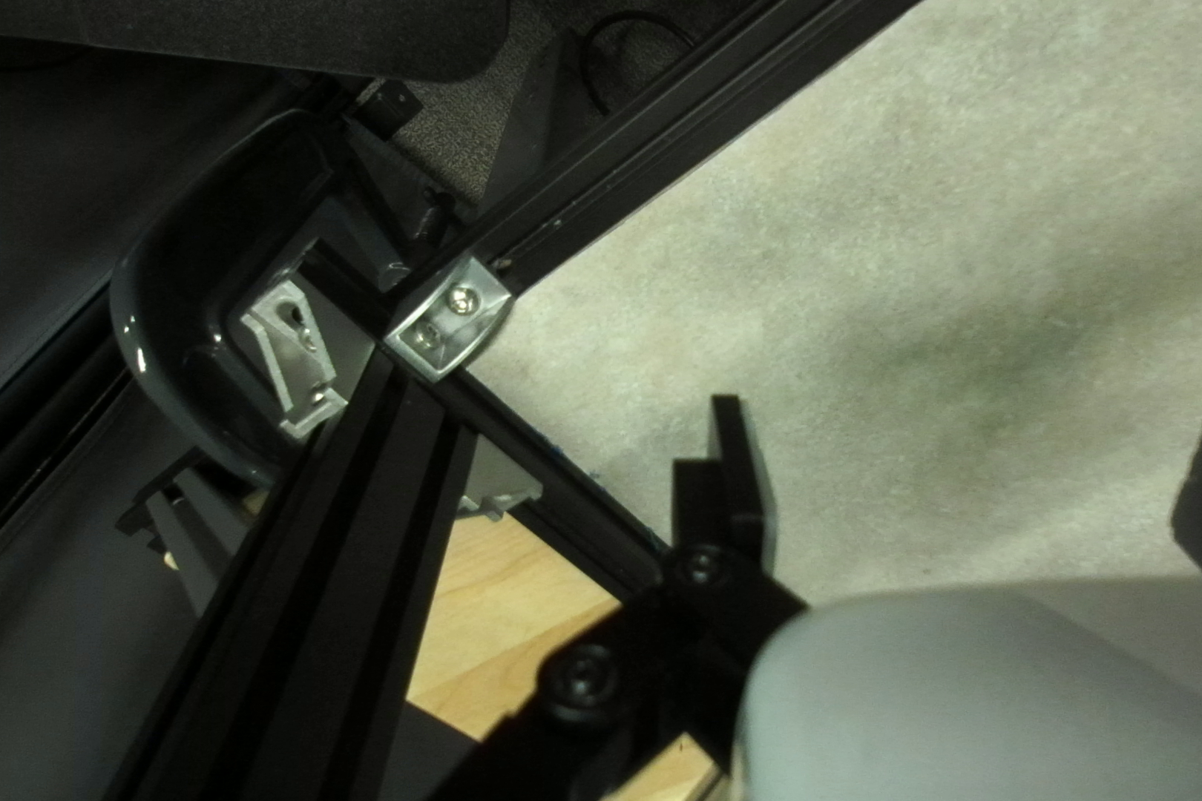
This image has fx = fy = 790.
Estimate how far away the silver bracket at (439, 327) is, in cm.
22.0
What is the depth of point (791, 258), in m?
0.223
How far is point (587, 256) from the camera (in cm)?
22.2
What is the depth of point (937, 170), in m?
0.208
